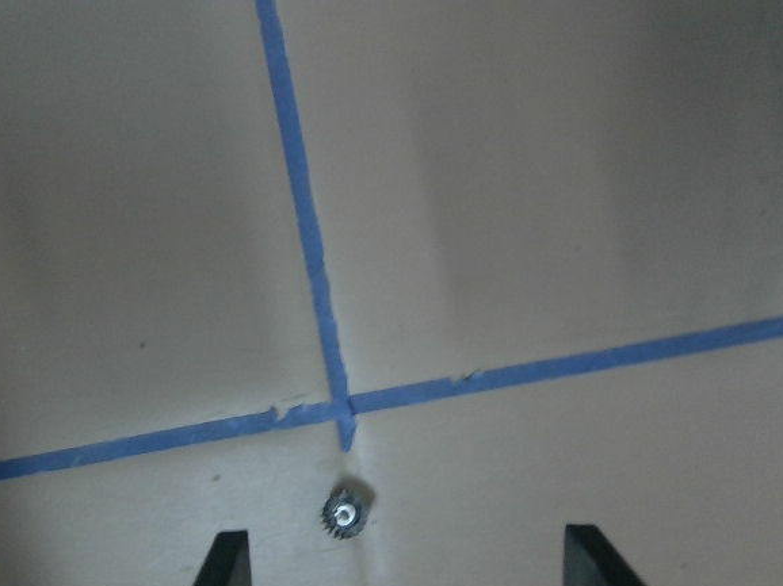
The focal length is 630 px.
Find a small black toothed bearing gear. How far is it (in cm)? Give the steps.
Location: (344, 513)
Endpoints: (325, 502), (363, 527)
Apparent span = √((363 - 325)² + (527 - 502)²) = 45 px
Real span ≈ 2.3 cm
Distance = focal length · real span / apparent span = 630 · 2.3 / 45 = 32.2 cm
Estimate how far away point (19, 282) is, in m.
0.312
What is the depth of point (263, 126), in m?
0.297
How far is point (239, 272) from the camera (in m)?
0.306
